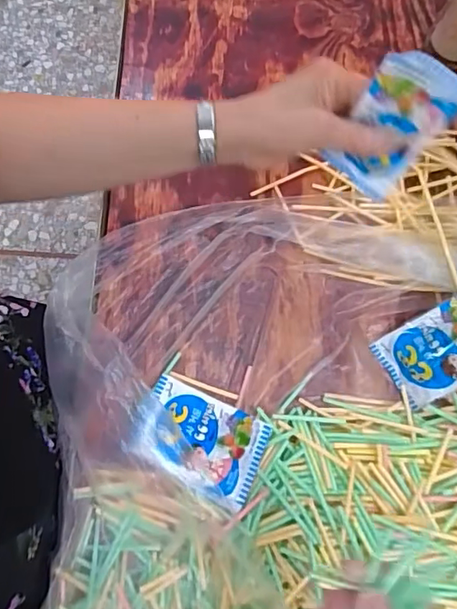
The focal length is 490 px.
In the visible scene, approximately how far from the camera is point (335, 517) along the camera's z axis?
43.8cm

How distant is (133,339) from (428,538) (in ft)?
0.900

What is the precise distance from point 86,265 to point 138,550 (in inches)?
9.41

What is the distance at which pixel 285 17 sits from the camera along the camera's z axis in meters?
0.536

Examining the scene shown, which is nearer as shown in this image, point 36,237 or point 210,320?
point 210,320

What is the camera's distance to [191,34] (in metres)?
0.532

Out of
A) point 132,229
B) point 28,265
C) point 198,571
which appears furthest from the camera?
point 28,265

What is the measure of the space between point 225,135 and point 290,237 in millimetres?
174

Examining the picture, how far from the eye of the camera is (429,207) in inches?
19.50

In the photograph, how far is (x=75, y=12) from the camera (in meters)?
1.176

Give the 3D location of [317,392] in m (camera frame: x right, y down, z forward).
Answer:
(0.077, 0.072, 0.481)

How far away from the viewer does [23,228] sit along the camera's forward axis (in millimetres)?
1098

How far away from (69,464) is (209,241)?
0.763 feet

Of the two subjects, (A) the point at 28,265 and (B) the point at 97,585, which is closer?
(B) the point at 97,585

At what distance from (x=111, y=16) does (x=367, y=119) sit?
3.741ft

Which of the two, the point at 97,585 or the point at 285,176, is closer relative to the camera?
the point at 97,585

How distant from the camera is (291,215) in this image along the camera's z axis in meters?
0.490

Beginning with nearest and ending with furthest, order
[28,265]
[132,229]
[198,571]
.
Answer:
[198,571], [132,229], [28,265]

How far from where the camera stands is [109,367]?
0.410 metres

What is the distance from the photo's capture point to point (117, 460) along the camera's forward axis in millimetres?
449

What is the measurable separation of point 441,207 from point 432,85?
21.6cm

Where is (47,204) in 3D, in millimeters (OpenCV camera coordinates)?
(-436, -242, 1124)

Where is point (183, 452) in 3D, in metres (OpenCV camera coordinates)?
(-0.042, 0.119, 0.455)
